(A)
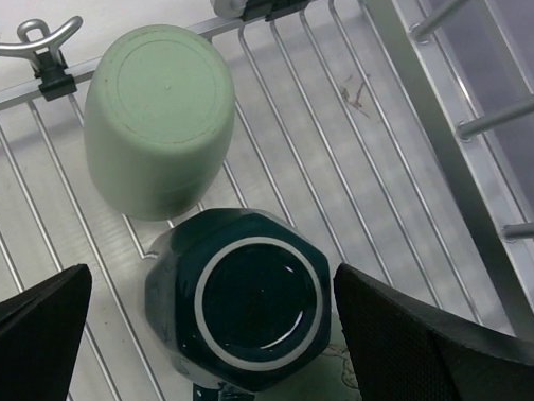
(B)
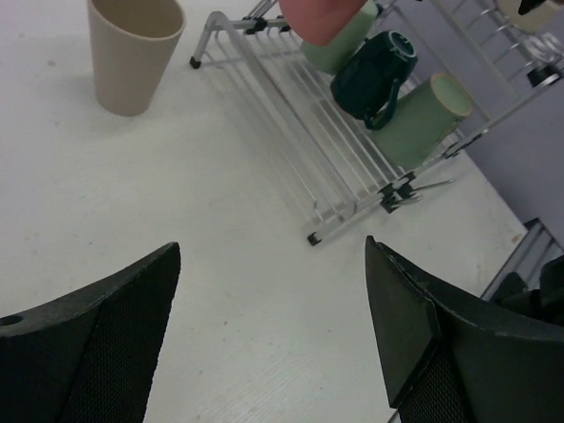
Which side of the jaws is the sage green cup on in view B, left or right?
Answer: right
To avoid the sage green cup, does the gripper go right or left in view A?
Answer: right
